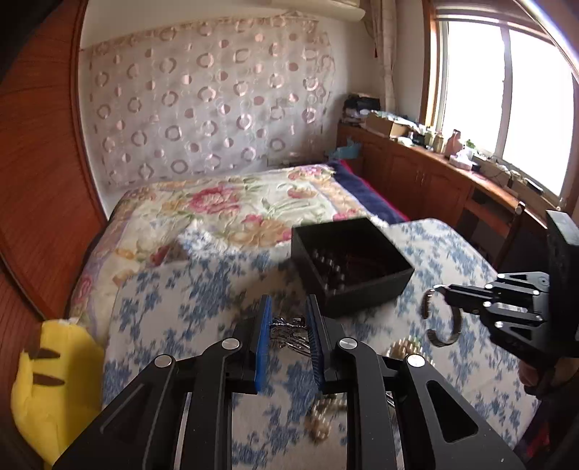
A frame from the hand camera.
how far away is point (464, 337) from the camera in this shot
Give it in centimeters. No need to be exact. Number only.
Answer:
22
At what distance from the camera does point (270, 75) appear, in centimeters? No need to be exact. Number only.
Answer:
152
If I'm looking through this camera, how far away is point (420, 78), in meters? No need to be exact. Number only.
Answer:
1.28
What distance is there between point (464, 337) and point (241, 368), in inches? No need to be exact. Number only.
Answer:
12
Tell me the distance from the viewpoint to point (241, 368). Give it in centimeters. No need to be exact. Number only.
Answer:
7
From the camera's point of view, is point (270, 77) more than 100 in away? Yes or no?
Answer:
no
